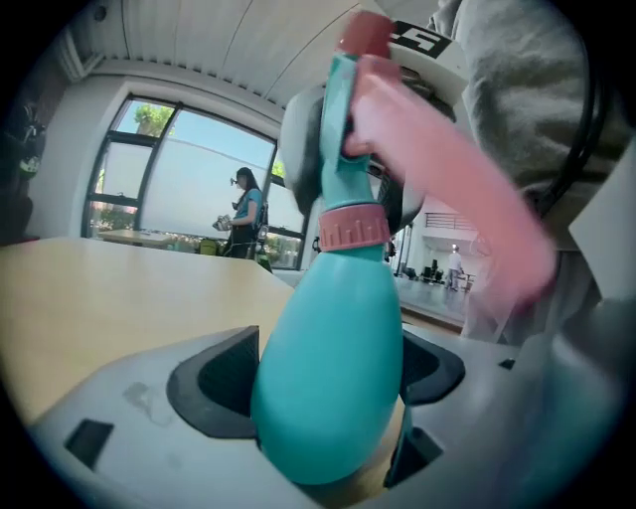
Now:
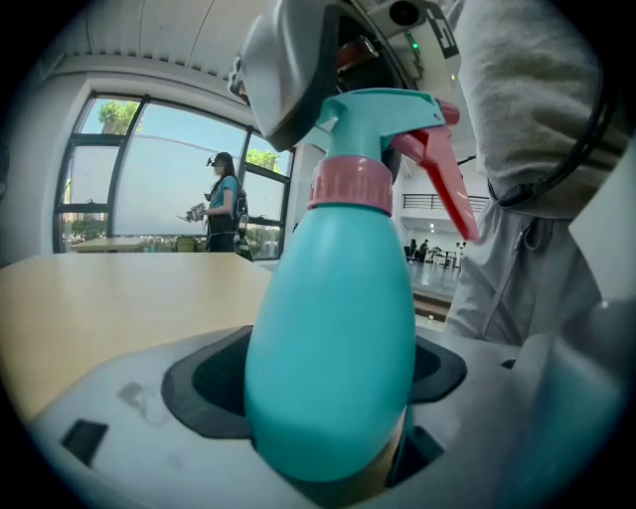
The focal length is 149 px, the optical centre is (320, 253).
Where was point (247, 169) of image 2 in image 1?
[273, 181]
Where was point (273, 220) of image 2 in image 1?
[295, 231]
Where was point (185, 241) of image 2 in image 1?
[208, 243]
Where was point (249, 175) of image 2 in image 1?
[275, 186]
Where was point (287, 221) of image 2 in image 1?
[308, 233]
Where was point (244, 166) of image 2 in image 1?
[271, 178]
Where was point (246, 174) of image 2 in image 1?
[272, 185]
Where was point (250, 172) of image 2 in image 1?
[276, 184]
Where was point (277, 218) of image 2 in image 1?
[299, 230]
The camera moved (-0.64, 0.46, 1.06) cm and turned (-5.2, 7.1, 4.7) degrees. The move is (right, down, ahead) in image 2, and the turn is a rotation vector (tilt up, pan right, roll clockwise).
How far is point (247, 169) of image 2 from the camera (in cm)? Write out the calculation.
Same point in image 1: (273, 181)
Lens distortion: too large to triangulate
Depth by eye ≈ 201.9 cm
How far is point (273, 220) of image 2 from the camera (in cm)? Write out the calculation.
Same point in image 1: (295, 231)
Lens distortion: small
With the camera's turn undone = (295, 231) rotated by (5.2, -7.1, -4.7) degrees = (272, 219)
Disparity in x = 272 - 273 = -1 px, too small to triangulate
Depth by eye ≈ 255.8 cm
